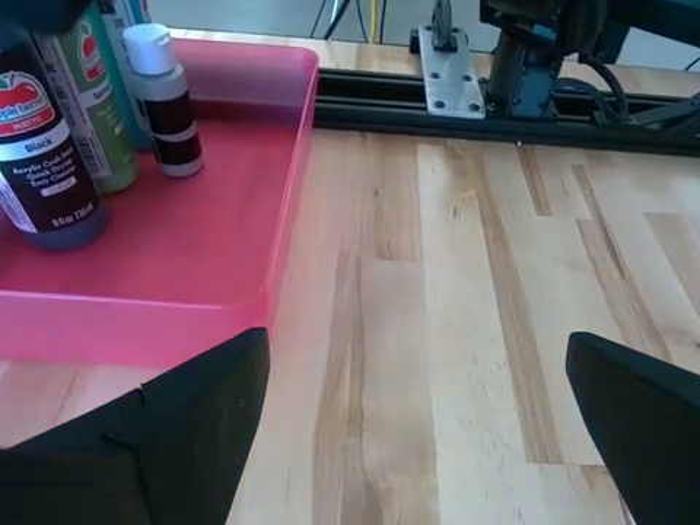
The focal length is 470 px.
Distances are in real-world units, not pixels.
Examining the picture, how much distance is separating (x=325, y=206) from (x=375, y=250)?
0.06 meters

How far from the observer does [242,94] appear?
1.300 ft

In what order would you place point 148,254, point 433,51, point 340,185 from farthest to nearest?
point 433,51 → point 340,185 → point 148,254

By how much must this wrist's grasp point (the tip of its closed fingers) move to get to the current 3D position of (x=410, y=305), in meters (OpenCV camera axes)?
(0.020, 0.006, 0.176)

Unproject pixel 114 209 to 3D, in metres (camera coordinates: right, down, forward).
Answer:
(-0.160, -0.036, 0.330)

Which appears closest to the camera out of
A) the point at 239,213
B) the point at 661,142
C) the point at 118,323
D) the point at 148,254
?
the point at 118,323

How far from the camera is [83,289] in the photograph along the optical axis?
0.935 ft

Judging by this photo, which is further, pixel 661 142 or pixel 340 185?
pixel 661 142

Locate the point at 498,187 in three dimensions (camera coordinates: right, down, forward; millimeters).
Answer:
(117, -59, 365)

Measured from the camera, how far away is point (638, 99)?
44.2 cm

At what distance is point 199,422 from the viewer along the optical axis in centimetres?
7.5

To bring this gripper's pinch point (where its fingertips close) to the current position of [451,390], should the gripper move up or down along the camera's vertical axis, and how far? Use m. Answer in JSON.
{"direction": "down", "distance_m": 0.048}

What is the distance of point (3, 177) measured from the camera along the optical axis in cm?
26.0

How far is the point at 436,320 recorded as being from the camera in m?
0.28

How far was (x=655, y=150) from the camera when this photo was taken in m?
0.40

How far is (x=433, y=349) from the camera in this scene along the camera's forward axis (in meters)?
0.26

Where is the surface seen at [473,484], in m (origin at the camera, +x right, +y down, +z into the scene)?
(0.057, 0.103, 0.214)

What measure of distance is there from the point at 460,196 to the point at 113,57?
25.4 centimetres

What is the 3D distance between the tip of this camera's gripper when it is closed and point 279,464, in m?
0.14

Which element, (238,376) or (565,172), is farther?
(565,172)

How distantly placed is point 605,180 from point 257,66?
29.8cm

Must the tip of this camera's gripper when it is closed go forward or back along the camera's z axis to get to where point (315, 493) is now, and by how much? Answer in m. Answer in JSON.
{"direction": "forward", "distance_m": 0.102}

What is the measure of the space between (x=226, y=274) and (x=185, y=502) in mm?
232

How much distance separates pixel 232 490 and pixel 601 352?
0.250ft

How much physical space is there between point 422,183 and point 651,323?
0.606 ft

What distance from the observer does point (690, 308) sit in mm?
289

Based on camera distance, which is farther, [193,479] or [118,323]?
[118,323]
